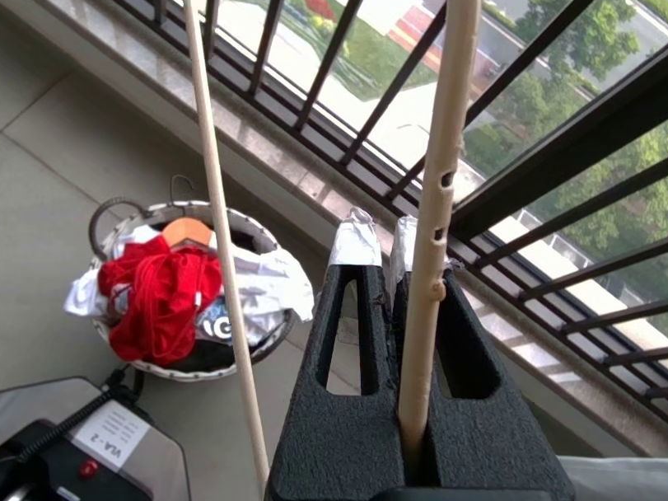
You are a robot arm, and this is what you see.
The scene depth at the laundry basket at (181,369) is 98 centimetres.
Straight-line distance, the laundry basket at (181,369) to the garment at (163,301): 15 centimetres.
Looking at the spot at pixel (315,266) and the spot at pixel (103,469), the camera sits closer to the spot at pixel (103,469).
In camera coordinates, the spot at pixel (630,92) has a depth of 69 centimetres.
